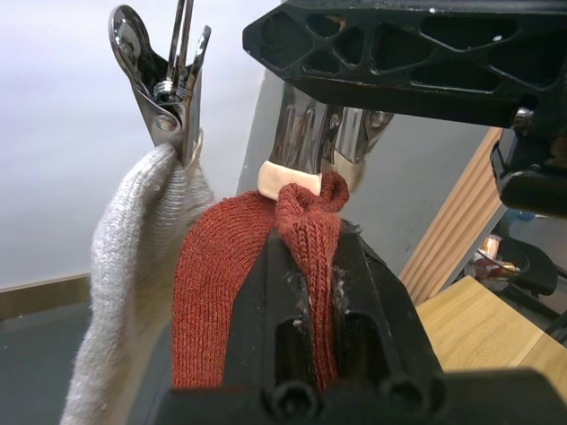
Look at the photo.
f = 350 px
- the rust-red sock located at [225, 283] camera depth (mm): 101
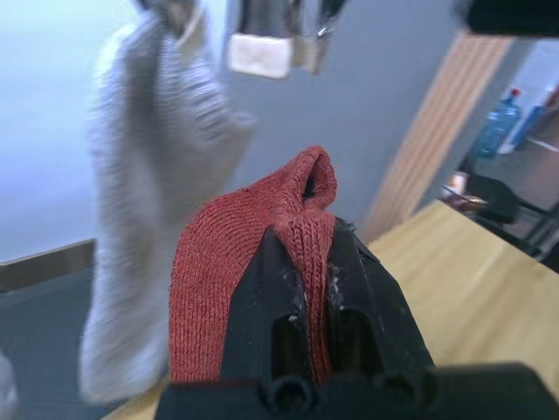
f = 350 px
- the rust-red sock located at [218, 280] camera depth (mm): 98
